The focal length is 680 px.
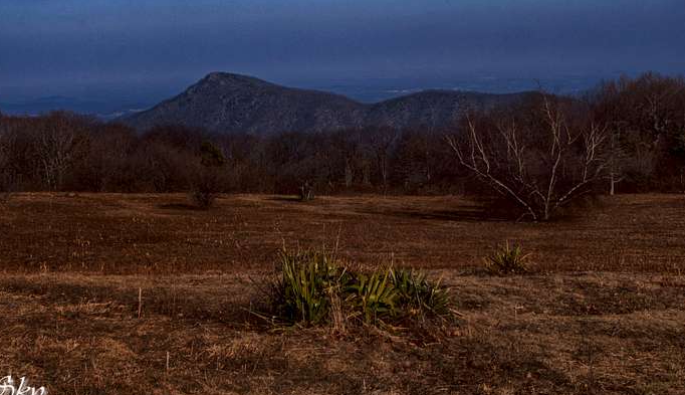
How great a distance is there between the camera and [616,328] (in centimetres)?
685

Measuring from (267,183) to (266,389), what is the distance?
55586mm

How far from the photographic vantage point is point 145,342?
19.8 ft

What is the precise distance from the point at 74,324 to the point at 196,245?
13399mm

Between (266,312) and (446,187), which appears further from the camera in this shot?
(446,187)

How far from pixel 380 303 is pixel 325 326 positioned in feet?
2.18

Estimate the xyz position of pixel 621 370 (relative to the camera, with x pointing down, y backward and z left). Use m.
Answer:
(1.38, -5.37, -2.23)

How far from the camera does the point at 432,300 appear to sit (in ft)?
24.0

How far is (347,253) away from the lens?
17635mm

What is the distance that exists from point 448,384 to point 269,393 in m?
1.34

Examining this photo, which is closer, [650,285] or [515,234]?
[650,285]

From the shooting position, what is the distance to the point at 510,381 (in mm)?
5153

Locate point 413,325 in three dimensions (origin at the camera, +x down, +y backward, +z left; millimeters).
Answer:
(1277, -6793, -711)

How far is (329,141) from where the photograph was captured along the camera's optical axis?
238ft

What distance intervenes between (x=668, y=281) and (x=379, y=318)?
5.69 metres

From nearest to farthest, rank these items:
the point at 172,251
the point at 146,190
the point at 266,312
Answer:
the point at 266,312 → the point at 172,251 → the point at 146,190

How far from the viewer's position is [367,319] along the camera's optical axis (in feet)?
21.9

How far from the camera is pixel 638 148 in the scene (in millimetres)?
53583

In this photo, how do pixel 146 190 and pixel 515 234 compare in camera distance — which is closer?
pixel 515 234

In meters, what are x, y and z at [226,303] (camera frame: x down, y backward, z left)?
(1.22, -7.92, 1.34)

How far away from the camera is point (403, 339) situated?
6.39m

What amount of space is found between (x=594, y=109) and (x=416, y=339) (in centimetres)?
6494

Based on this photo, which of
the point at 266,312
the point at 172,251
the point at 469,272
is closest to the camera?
the point at 266,312
